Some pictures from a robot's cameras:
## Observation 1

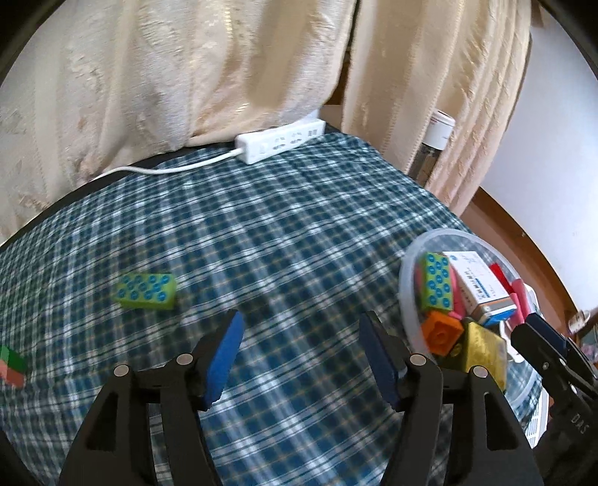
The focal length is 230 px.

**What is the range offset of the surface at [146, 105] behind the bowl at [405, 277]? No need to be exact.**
3 centimeters

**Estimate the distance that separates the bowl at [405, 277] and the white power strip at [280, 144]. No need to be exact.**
29 centimeters

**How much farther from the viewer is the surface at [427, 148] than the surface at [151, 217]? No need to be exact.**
26 centimeters

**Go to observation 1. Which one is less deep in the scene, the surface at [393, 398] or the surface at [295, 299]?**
the surface at [393, 398]

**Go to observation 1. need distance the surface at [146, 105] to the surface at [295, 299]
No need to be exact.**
33 centimeters

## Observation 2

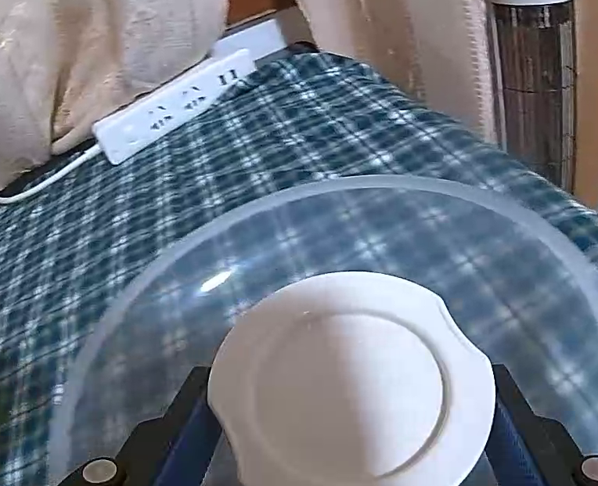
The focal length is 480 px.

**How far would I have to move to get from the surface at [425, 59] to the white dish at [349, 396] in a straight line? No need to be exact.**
50 centimeters

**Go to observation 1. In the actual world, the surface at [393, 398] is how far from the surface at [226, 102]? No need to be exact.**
45 centimeters

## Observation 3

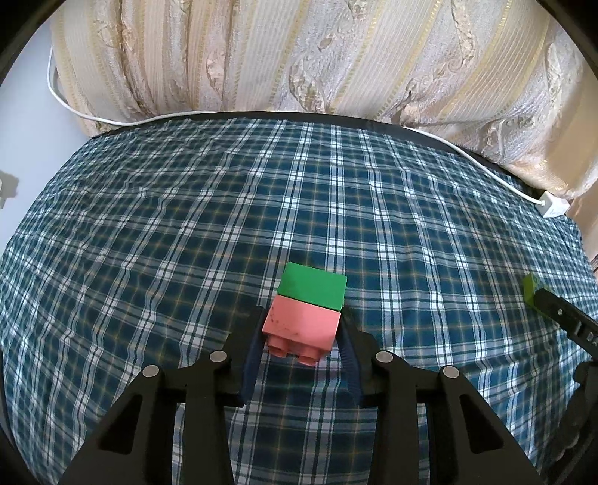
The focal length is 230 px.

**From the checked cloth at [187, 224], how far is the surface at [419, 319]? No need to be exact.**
18 centimeters

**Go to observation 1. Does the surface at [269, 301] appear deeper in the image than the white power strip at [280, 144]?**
nope

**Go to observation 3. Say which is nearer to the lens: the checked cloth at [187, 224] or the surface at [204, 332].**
the surface at [204, 332]

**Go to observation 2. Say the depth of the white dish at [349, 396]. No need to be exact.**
10 centimeters

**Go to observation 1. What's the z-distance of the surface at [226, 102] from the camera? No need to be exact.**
33 centimeters

